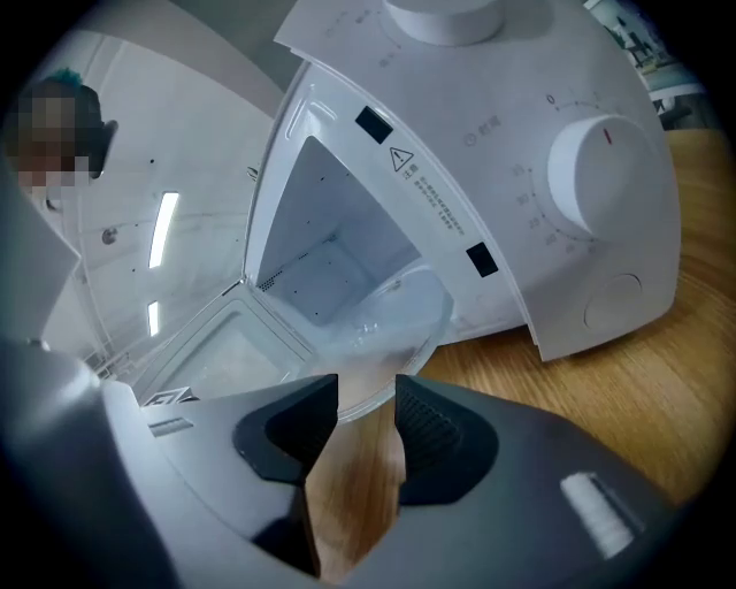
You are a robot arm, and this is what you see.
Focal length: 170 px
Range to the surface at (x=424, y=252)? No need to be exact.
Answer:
11cm
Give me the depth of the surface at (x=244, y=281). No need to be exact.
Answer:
29cm
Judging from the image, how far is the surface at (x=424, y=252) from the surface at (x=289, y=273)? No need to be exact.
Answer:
32cm
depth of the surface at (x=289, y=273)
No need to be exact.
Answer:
35cm
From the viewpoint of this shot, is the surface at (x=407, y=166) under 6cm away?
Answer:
No
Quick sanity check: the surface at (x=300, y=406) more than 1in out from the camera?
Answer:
Yes
